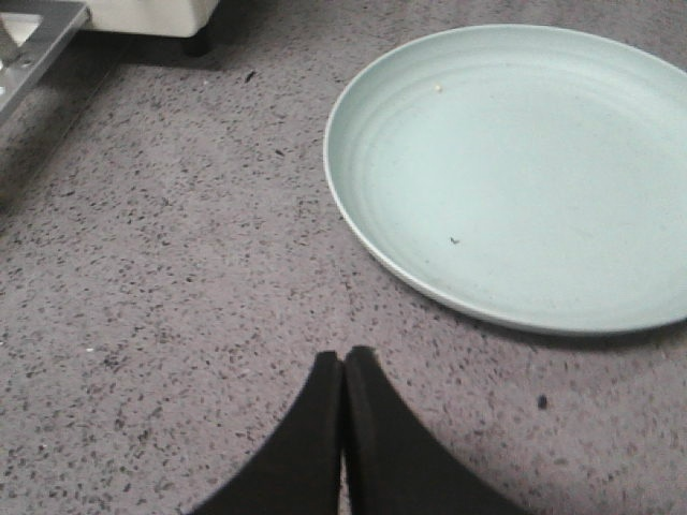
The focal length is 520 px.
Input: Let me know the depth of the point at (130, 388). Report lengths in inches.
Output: 8.1 in
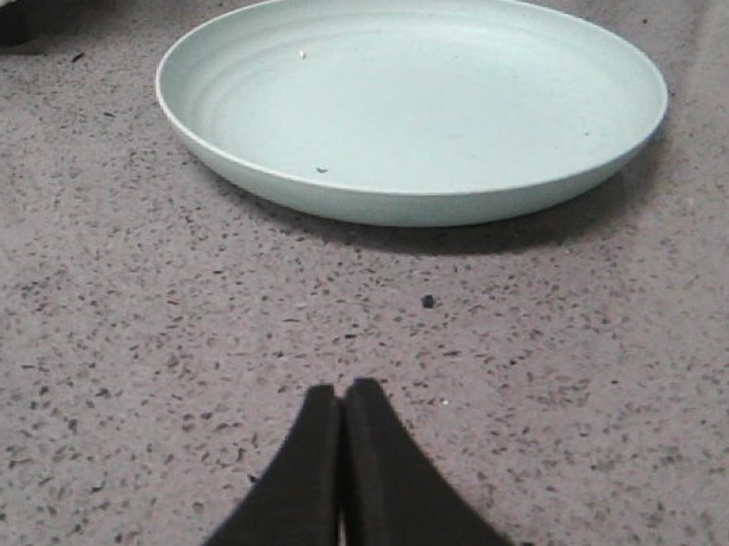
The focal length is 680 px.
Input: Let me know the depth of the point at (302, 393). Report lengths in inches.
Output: 7.1 in
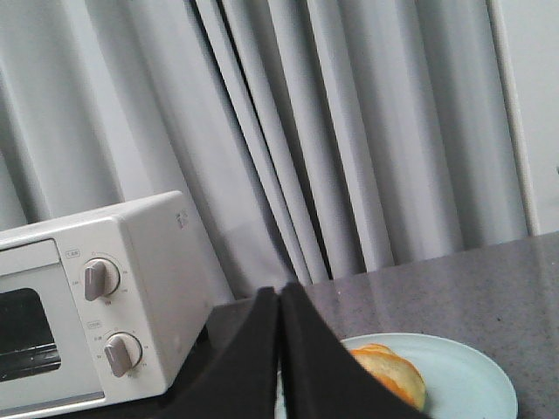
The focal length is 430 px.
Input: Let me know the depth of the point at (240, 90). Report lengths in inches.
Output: 27.3 in
